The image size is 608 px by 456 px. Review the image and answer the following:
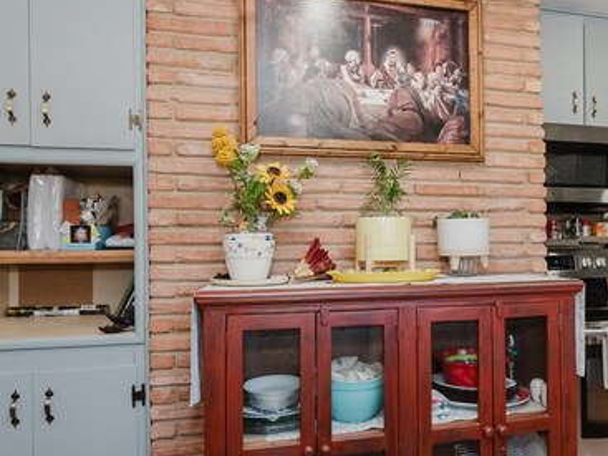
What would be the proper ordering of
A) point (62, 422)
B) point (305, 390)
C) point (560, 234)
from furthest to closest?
point (560, 234) > point (62, 422) > point (305, 390)

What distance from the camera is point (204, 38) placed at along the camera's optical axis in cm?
219

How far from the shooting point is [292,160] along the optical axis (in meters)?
2.22

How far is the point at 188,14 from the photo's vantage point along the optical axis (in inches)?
85.9

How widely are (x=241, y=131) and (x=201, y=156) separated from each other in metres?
0.18

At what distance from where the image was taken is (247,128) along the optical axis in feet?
7.06

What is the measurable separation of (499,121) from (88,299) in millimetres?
2044

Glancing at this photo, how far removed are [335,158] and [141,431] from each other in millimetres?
1298

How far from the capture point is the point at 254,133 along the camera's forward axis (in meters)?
2.15

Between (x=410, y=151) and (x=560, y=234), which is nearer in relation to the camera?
(x=410, y=151)

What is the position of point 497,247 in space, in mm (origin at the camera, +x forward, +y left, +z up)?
(2330, -876, -90)

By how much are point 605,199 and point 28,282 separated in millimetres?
2913

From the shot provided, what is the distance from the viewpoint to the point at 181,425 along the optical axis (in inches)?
83.8

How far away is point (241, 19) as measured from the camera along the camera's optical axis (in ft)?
7.12

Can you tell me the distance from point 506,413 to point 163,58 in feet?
6.01

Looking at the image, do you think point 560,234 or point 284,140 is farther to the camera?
point 560,234

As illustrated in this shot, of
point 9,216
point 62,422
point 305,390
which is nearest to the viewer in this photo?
point 305,390

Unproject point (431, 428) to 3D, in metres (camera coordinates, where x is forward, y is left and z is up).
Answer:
(1.77, -0.44, -0.68)

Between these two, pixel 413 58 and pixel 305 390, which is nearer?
pixel 305 390

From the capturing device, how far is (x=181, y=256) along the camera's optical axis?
2.15 m

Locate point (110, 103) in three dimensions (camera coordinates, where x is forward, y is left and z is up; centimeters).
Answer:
(212, 71, 46)

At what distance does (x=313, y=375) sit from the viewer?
1741 mm

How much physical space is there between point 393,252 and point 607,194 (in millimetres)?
1573
